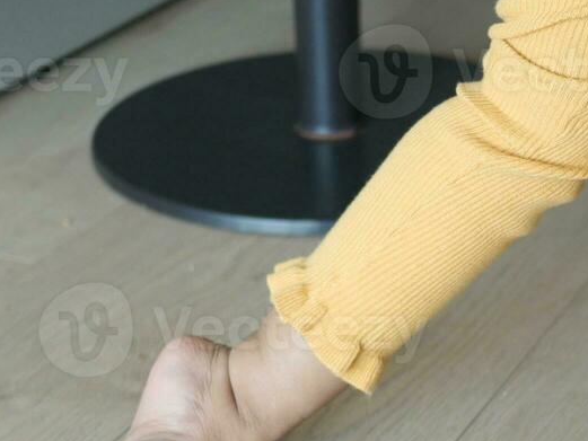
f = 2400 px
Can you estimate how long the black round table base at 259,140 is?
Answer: approximately 1.1 feet
